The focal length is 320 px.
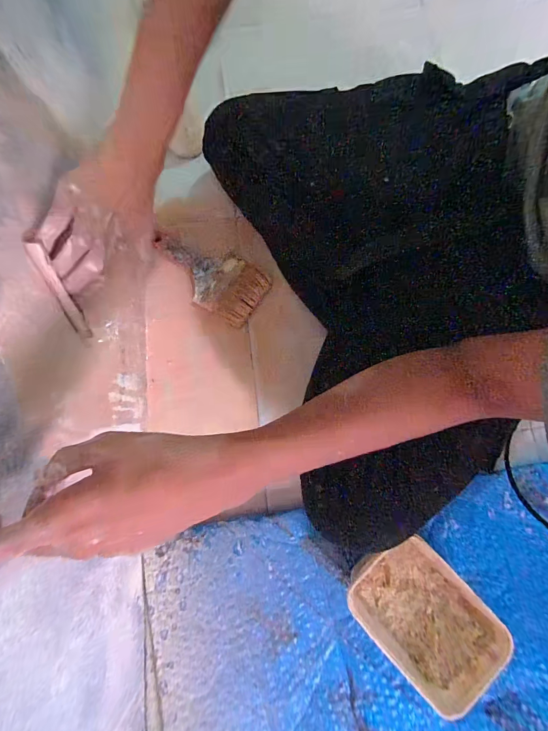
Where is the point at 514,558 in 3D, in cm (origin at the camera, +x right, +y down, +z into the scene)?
(32.6, 25.8, 44.4)

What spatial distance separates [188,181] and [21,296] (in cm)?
39.2

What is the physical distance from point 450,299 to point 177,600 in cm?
52.6

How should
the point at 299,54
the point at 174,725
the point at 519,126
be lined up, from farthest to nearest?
the point at 299,54 → the point at 174,725 → the point at 519,126

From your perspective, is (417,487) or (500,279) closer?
(500,279)

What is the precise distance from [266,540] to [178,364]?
0.280 meters

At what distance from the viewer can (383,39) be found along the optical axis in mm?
595

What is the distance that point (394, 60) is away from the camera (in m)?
0.623

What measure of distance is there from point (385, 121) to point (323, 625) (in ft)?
2.194

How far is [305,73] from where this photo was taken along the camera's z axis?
63.3cm

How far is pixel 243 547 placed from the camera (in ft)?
1.468

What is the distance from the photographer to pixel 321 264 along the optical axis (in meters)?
0.483

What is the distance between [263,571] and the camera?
0.443 m

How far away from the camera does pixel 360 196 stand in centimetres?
45.4

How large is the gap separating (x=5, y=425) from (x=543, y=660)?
671mm

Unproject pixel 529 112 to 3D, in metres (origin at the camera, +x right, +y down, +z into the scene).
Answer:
(0.298, -0.295, 0.357)

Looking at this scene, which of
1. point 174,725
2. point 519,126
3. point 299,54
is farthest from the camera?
point 299,54

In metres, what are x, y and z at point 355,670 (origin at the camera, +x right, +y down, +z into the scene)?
(0.105, 0.389, 0.432)

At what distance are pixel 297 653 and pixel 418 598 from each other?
0.170m

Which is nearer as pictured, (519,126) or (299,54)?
(519,126)

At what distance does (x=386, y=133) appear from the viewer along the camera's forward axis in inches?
16.41

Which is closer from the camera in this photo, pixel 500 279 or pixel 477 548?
pixel 500 279

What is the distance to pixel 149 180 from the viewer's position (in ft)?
1.097
